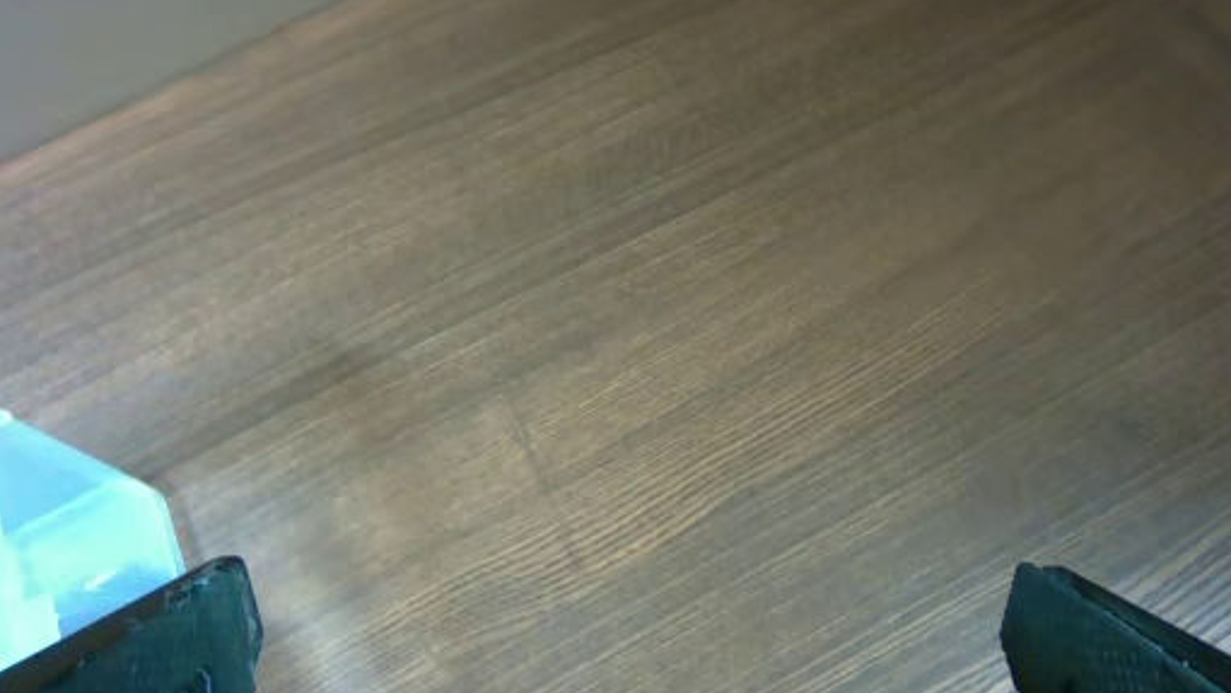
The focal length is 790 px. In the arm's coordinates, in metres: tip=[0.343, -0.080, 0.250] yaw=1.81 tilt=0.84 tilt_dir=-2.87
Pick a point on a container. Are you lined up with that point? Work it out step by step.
Container: pixel (6, 583)
Where the gripper would land if it went straight down: (673, 639)
Error right in the image ≈ -0.194 m
Error up in the image ≈ 0.011 m
Image right, in the arm's axes = (cos(yaw), sin(yaw)) = (cos(1.81), sin(1.81)) = (-0.237, 0.972)
Image up, in the arm's axes = (-sin(yaw), cos(yaw)) = (-0.972, -0.237)
Move = error right · image right + error up · image up = -0.194 · (-0.237, 0.972) + 0.011 · (-0.972, -0.237) = (0.035, -0.191) m
Target = tip + move = (0.343, -0.080) + (0.035, -0.191) = (0.378, -0.271) m
Distance to move = √(0.035² + (-0.191)²) = 0.194 m
Lined up (within 0.02 m)? 0.194 ≥ 0.02, so no
